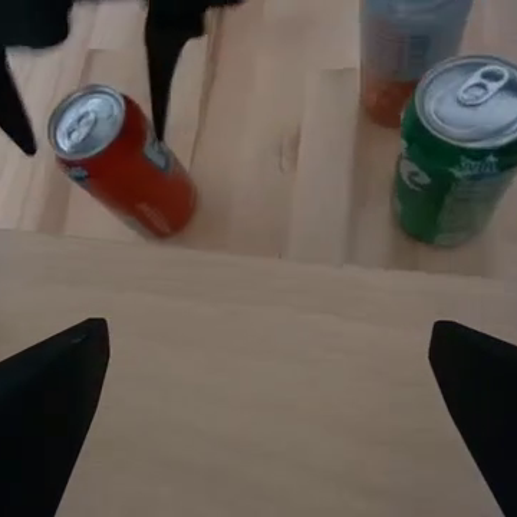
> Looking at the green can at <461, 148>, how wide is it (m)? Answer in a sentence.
To fit around the green can at <461, 148>, the fingers should spread 0.061 m.
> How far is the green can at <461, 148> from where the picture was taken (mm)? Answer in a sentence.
Along the camera's viewing axis, the green can at <461, 148> is 217 mm out.
